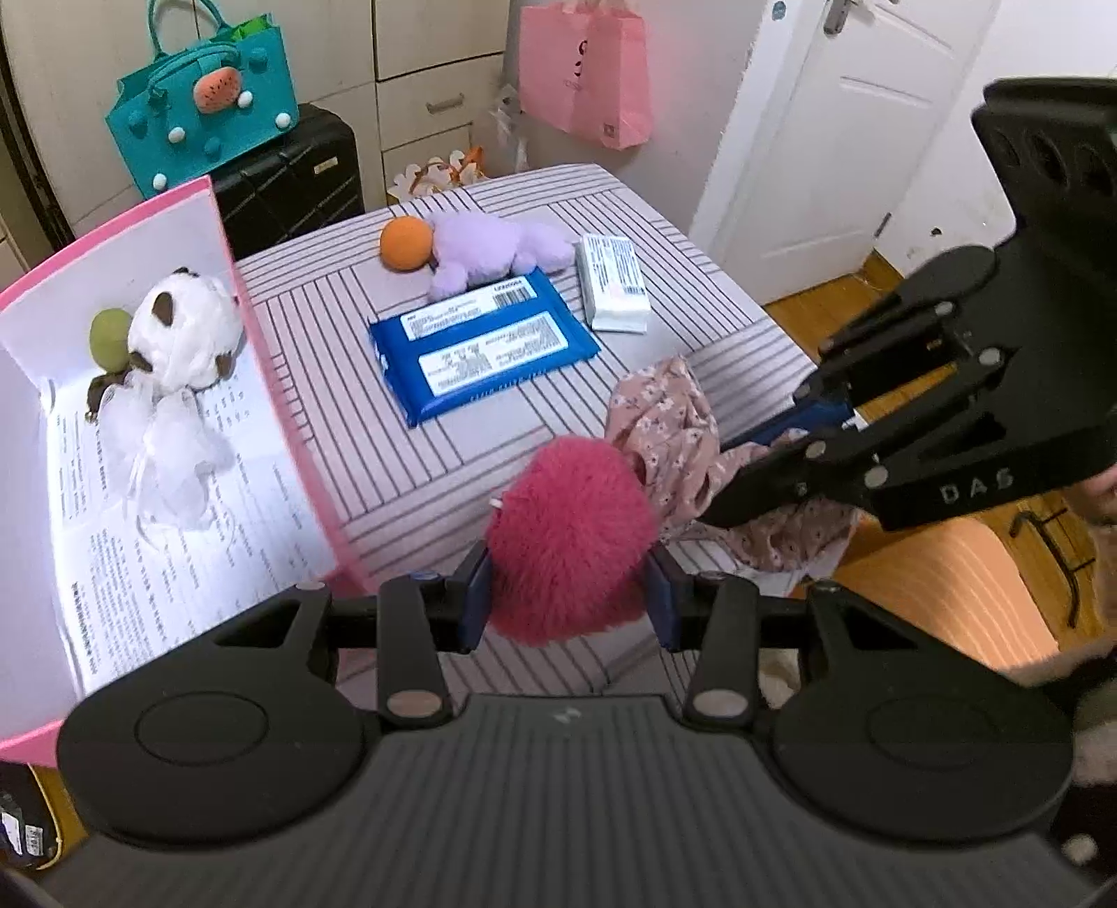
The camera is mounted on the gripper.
measured distance the pink pompom @ (572, 534) to the white panda plush @ (183, 335): 0.263 m
the pink pompom @ (572, 534) width (real): 0.050 m
deeper object, the pink pompom @ (572, 534) vs the white panda plush: The white panda plush
